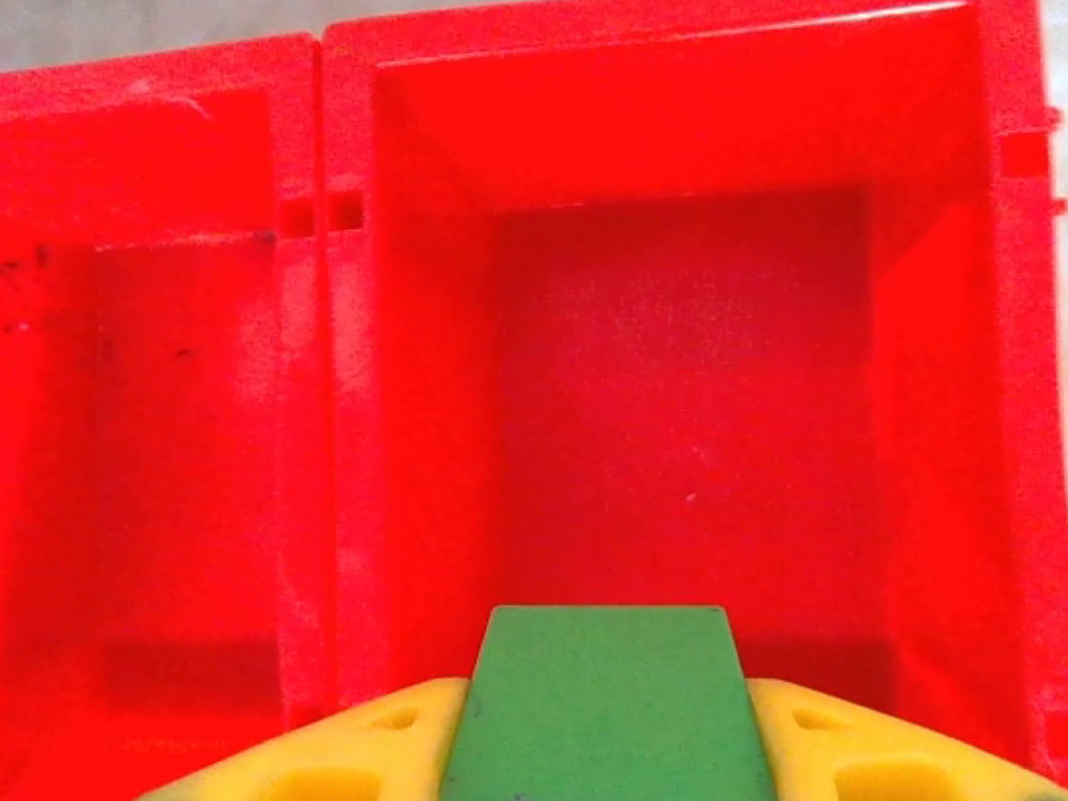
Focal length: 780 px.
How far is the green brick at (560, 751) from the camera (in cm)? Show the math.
Physical size ≈ 2.9 cm
Endpoints: (451, 751), (762, 751)
Size in pixels = 762 - 451 = 311 px
Distance = focal length · physical size / size in pixels = 780 · 2.9 / 311 = 7.3 cm
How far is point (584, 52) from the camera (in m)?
0.132
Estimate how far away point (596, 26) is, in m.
0.130
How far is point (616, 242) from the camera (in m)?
0.206
